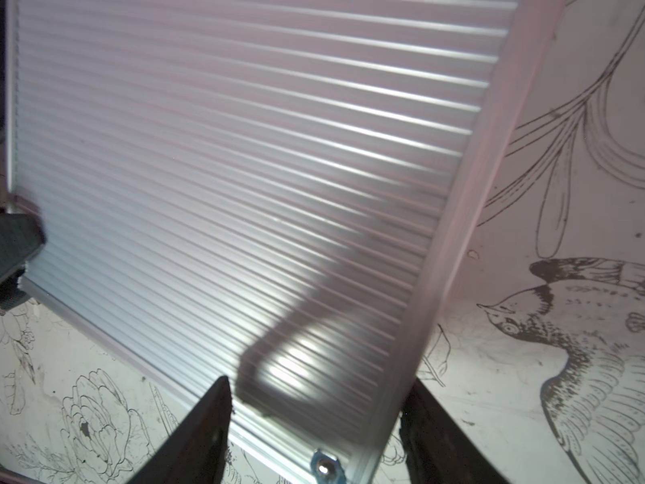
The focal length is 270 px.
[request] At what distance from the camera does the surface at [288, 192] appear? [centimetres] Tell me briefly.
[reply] Roughly 8cm.
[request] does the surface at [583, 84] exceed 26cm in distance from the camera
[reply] No
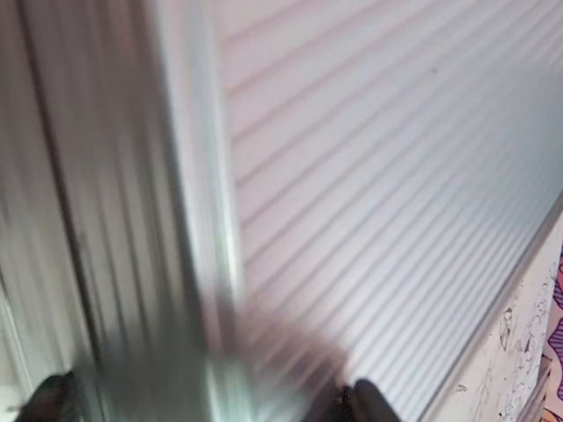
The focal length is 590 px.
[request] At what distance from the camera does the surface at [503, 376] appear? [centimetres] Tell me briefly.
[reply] Roughly 52cm.
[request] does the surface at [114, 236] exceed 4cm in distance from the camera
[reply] Yes
